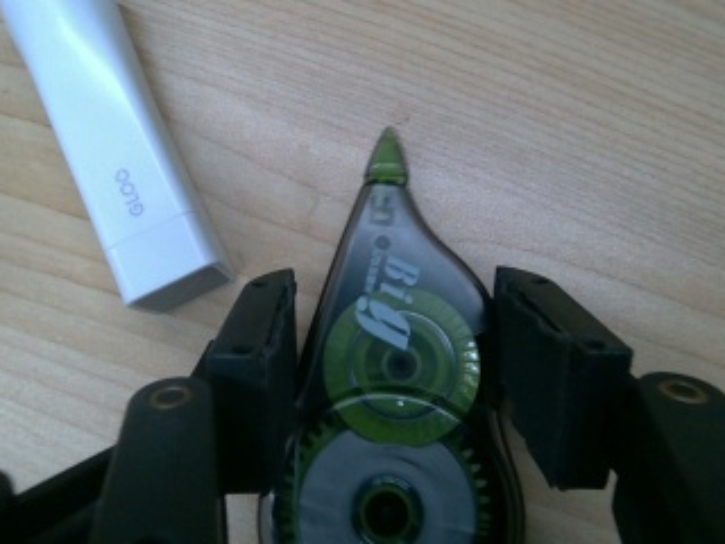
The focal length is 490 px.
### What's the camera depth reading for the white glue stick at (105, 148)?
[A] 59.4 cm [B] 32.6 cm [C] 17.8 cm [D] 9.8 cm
D

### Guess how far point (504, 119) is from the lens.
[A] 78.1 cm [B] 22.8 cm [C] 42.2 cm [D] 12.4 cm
D

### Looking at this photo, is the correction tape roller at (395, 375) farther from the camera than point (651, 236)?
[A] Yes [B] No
B

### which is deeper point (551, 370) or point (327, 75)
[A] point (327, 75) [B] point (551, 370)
A

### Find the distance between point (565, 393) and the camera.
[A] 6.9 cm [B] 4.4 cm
A

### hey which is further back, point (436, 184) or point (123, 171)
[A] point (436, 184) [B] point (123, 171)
A

